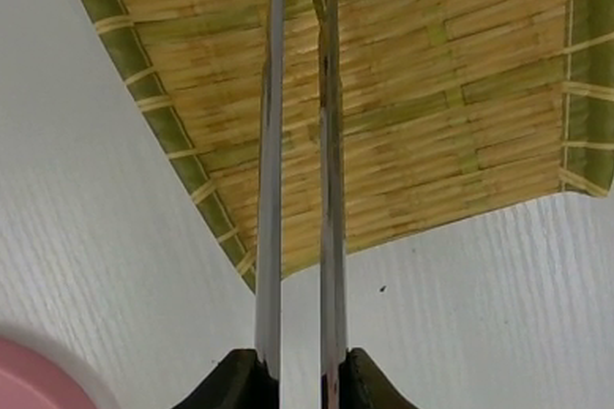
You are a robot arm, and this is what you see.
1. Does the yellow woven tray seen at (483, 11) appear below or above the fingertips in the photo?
The yellow woven tray seen at (483, 11) appears above the fingertips in the photo.
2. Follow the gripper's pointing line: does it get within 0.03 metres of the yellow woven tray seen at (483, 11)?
no
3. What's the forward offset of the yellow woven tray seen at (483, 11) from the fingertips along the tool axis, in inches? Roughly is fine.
Looks like 5 inches.
